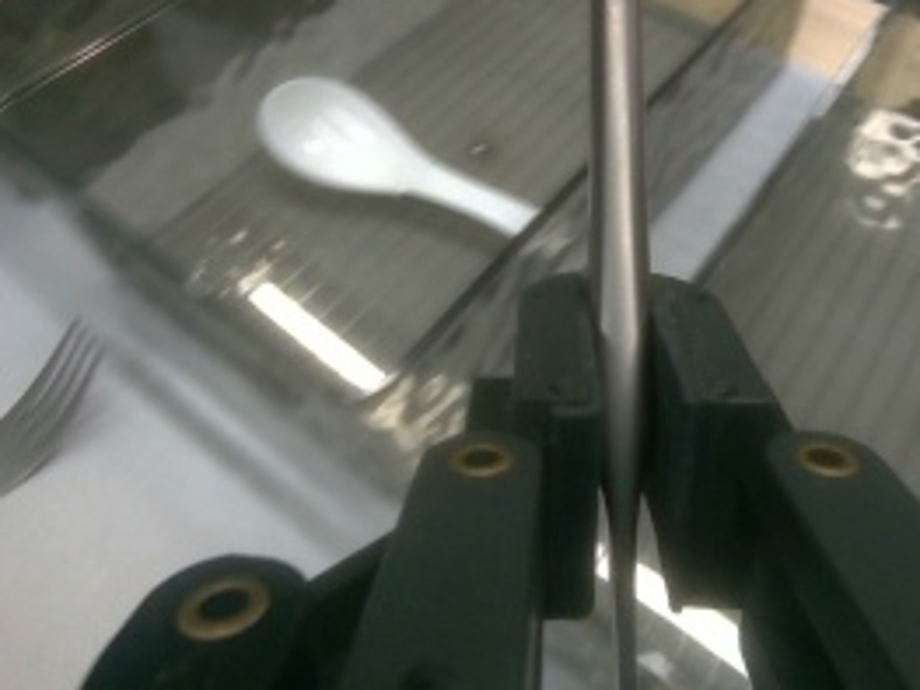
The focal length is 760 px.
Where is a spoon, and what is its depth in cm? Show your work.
Pixel: (365, 155)
Endpoints: (261, 110), (510, 193)
Apparent span = √((510 − 261)² + (193 − 110)²) = 262 px
Actual span ≈ 9.8 cm
Depth = focal length × actual span ÷ apparent span = 760 × 9.8 ÷ 262 = 28.4 cm
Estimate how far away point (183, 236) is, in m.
0.283
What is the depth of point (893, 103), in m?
0.318
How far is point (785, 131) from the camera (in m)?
0.320
